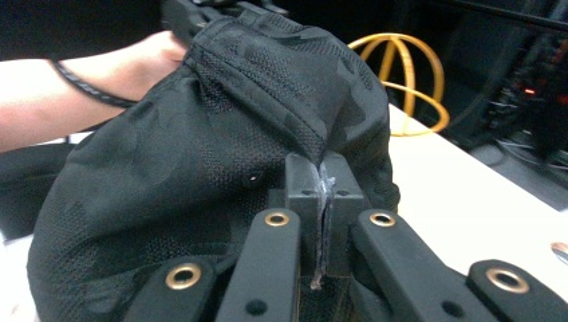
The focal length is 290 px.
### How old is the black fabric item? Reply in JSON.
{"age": null, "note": "can't tell from the photo"}

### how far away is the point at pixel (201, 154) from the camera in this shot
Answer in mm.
102

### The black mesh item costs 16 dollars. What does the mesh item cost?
The black mesh item costs 16 dollars.

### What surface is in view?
A white tabletop

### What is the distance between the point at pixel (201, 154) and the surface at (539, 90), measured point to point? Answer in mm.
2310

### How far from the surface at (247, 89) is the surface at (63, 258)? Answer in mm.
86

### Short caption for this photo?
Gripper holding black mesh fabric

